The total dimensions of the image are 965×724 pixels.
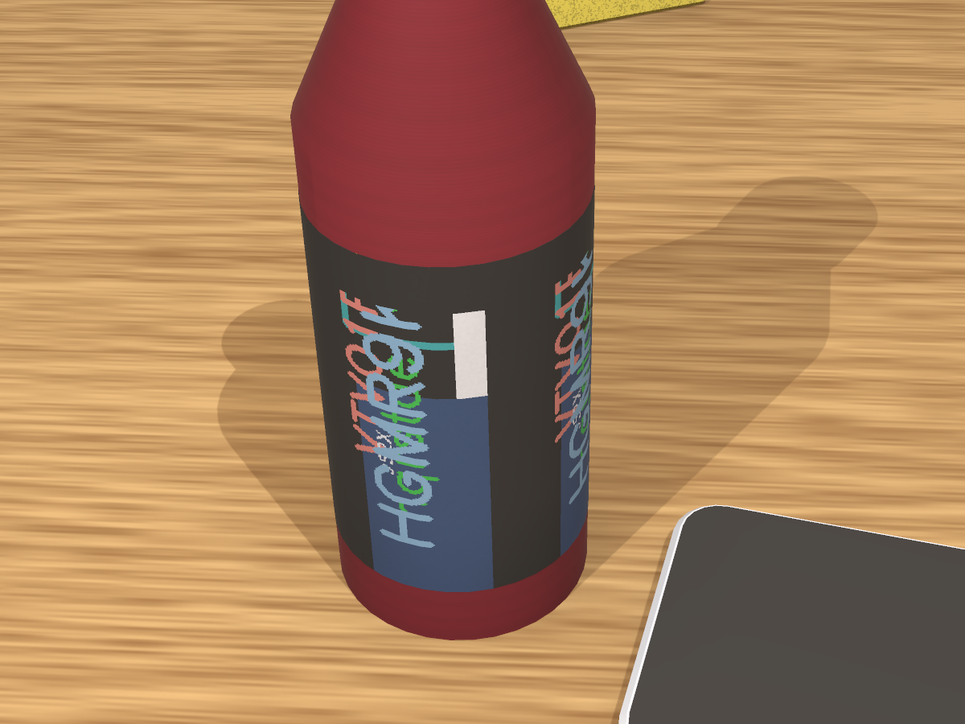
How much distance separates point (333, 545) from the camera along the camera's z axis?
0.374 m

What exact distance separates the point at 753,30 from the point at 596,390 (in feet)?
0.667

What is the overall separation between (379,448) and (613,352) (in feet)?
0.393

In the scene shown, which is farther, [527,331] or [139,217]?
[139,217]

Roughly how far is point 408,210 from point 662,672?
0.371 ft

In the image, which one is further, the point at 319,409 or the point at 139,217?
the point at 139,217

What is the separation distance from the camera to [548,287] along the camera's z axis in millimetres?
301

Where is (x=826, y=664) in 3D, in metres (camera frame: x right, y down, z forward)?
(0.070, 0.062, 0.333)

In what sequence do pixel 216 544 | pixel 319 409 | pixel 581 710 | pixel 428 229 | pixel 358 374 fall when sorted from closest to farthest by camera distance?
1. pixel 428 229
2. pixel 358 374
3. pixel 581 710
4. pixel 216 544
5. pixel 319 409

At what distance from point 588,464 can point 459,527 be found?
0.036 meters

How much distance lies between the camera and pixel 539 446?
1.062 feet

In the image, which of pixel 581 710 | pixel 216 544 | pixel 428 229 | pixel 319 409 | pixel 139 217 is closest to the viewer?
pixel 428 229

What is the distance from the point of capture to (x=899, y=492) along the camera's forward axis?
1.258 ft

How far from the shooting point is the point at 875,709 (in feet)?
1.061

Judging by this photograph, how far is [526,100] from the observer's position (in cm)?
28.1

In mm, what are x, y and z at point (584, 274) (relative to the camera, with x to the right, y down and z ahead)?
(19, -17, 312)

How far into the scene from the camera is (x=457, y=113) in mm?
277

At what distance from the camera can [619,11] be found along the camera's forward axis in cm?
57.0

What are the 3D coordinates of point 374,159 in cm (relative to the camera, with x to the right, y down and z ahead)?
(-1.9, -3.5, 28.1)

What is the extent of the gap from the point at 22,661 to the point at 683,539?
0.146m

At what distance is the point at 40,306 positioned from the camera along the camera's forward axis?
1.474 ft

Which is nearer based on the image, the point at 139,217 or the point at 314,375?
the point at 314,375

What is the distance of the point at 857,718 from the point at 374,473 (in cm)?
10.7
